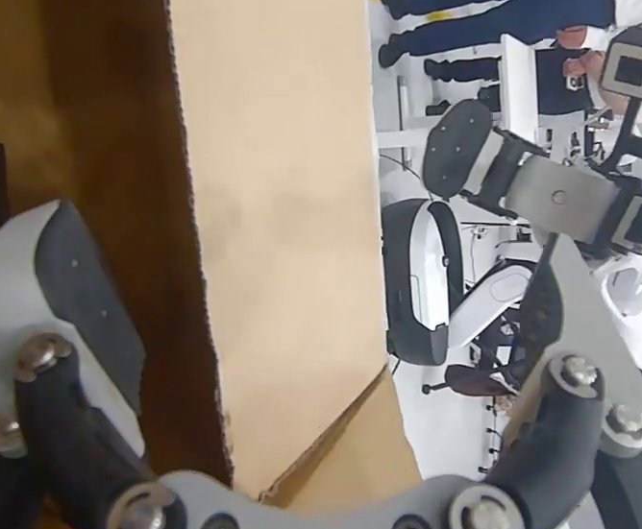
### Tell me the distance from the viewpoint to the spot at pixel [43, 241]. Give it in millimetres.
Roughly 89 millimetres

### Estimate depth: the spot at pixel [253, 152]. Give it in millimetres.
Roughly 147 millimetres

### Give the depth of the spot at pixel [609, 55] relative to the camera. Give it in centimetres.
Roughly 26.5 centimetres

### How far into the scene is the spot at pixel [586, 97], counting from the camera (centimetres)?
Roughly 223.0 centimetres

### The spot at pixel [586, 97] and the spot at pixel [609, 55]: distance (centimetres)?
Roughly 239.3 centimetres

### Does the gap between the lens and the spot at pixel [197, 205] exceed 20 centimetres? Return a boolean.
False

